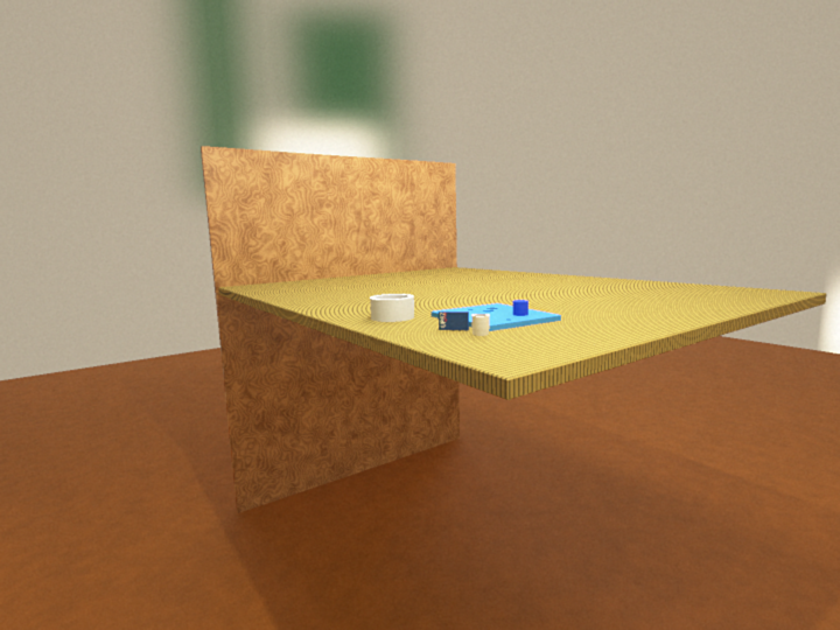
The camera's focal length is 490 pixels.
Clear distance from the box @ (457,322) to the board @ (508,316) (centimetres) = 1.8
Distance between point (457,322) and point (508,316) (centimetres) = 13.1
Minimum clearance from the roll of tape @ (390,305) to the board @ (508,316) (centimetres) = 3.8
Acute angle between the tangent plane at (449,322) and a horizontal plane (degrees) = 90
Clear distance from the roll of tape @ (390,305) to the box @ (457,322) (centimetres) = 12.8
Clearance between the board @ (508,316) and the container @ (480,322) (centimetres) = 0.9
